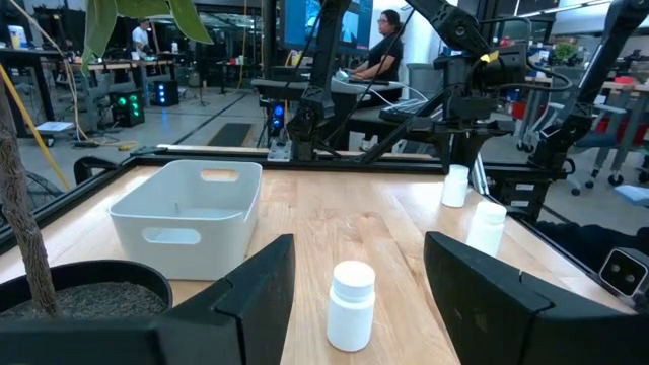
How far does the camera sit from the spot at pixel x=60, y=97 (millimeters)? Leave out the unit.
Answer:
3818
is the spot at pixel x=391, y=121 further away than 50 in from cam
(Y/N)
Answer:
N
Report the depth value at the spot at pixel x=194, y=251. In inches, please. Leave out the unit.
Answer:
14.0
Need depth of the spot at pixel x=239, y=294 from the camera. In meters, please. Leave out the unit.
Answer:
0.066
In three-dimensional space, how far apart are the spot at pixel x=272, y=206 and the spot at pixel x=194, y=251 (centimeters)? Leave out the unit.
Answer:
22.3
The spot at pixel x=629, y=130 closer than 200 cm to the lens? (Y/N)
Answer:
N
